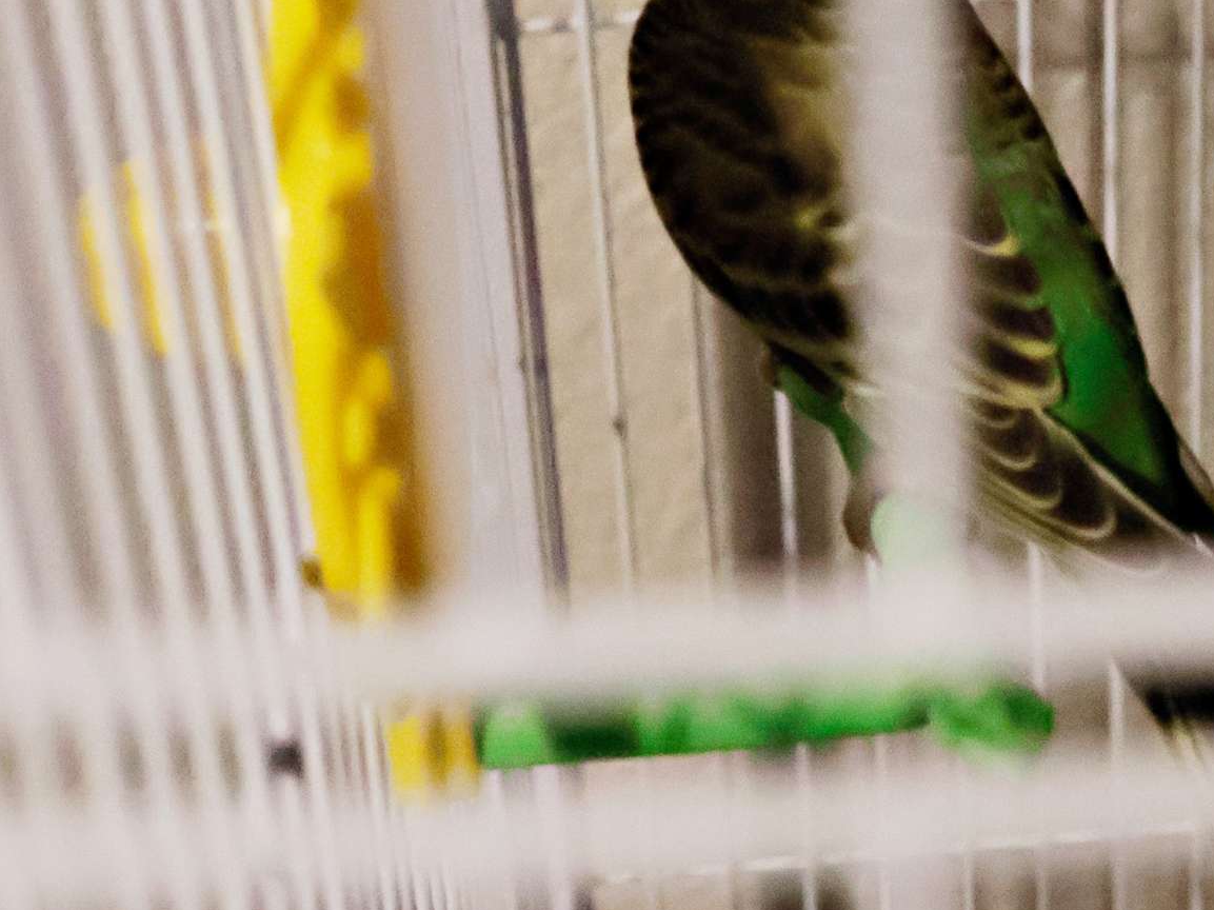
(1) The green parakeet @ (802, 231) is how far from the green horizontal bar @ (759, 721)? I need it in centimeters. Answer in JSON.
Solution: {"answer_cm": 7.0}
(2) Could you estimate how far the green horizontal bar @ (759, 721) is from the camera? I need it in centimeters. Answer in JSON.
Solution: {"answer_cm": 33.9}
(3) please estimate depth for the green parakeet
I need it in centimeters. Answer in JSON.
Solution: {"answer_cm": 31.8}
